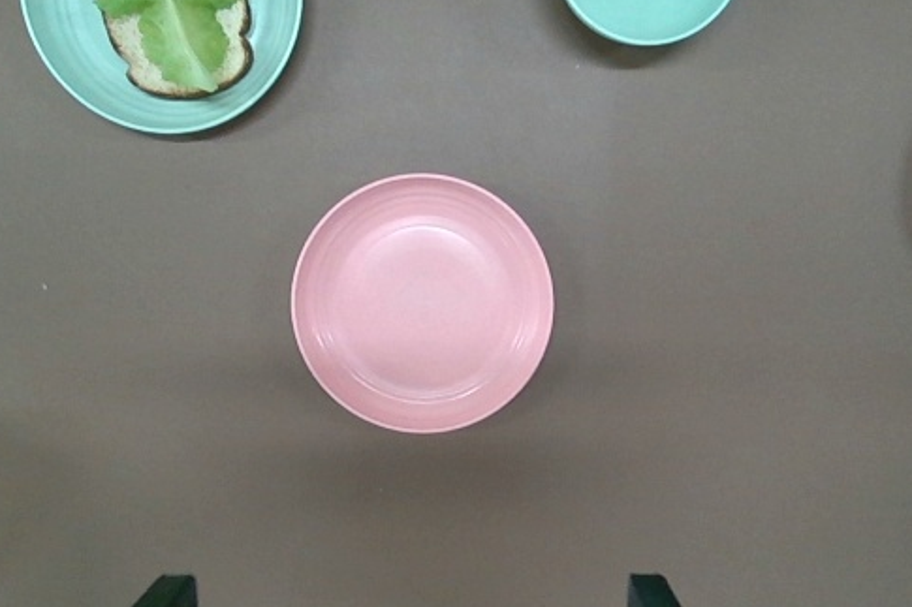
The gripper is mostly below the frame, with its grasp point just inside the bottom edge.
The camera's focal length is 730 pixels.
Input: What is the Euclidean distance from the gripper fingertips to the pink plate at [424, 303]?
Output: Straight-line range from the fingertips to the pink plate: 41.9 cm.
